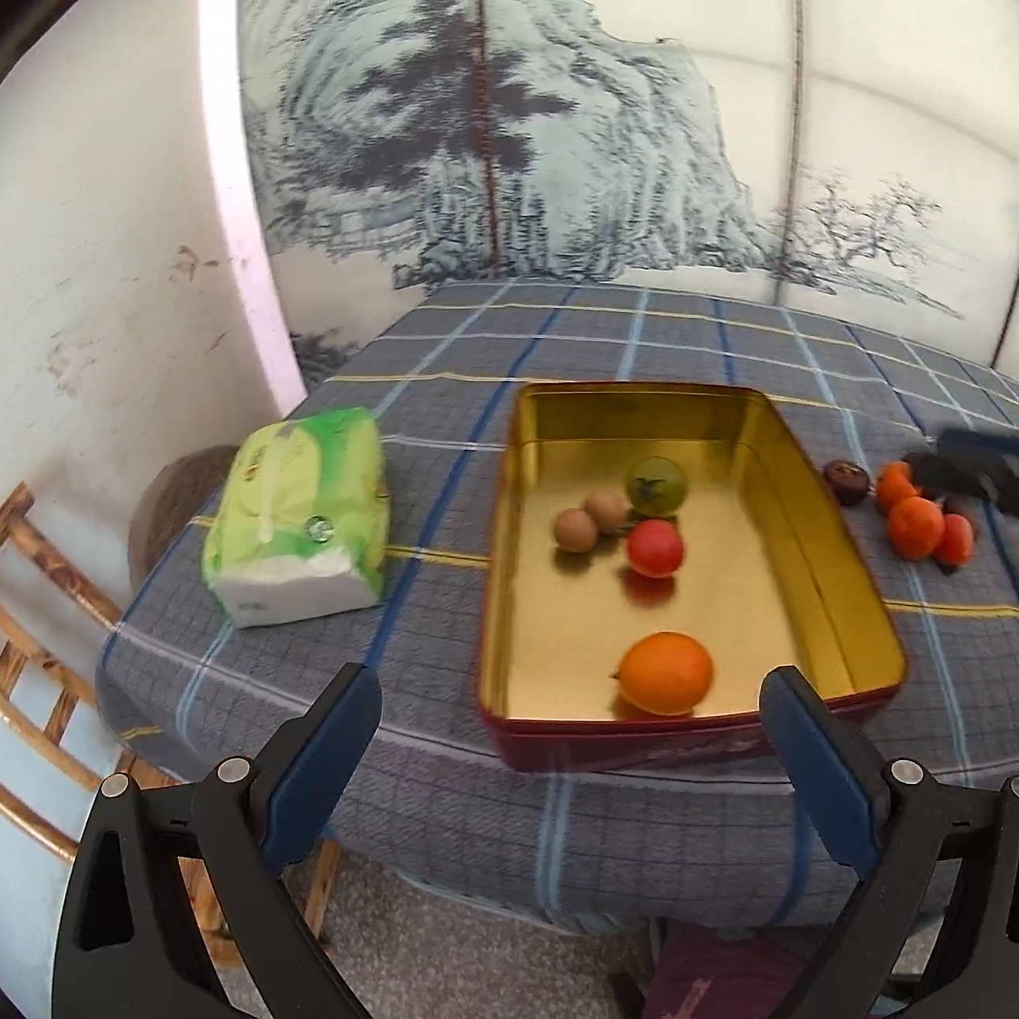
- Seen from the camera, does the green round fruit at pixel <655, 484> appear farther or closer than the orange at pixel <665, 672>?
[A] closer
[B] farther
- B
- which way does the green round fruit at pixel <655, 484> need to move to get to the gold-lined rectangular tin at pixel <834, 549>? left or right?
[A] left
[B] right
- B
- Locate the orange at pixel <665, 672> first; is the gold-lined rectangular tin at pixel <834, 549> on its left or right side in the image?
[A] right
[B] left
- A
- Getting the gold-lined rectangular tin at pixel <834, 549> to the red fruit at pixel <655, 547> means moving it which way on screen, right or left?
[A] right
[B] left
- B
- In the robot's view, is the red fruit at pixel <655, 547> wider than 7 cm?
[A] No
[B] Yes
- A
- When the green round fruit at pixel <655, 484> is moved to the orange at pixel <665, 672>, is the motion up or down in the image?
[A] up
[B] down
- B
